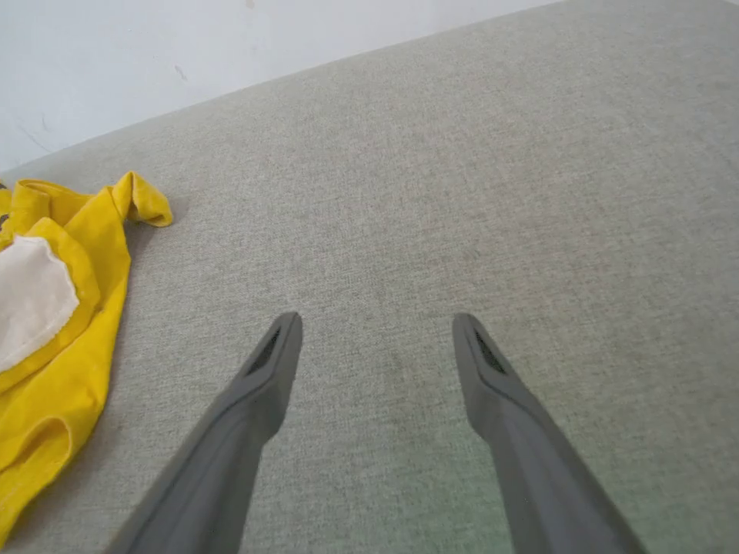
Looking through the camera, the point at 315,358 is about 144 millimetres away.
The camera depth at the point at 148,238 is 207 millimetres.
From the viewpoint of this photo, the point at 371,39 is 487 millimetres away.
The extra depth of the point at 185,175 over the point at 233,358 is 95 millimetres.
The point at 603,365 is at a depth of 120 millimetres.
The distance between the lens and the point at 446,105 is 231 millimetres.
The distance from the point at 446,105 to the point at 148,238 is 187 millimetres.
